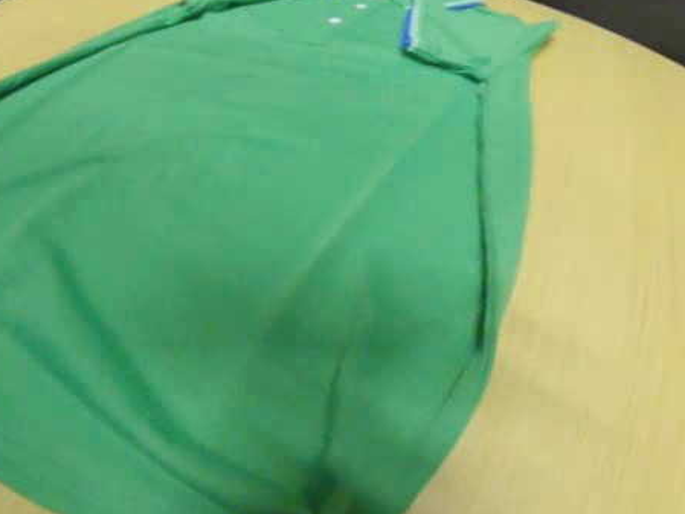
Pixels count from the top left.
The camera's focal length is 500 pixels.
### Please report the distance between the lens and the point at 511,401.
15.5cm

### Is the point at 649,356 nearer to the camera than the point at 371,109, or the other way round?
the point at 649,356

### What's the length of the vector from the point at 511,401 to the point at 649,356?
7.6cm

### is the point at 139,447 closer than 6cm to the camera
no

### How far off is the point at 328,9 from whoever took this picture?
38.9cm

### Check which of the point at 580,232 and the point at 99,307 is farther from the camera.
the point at 580,232

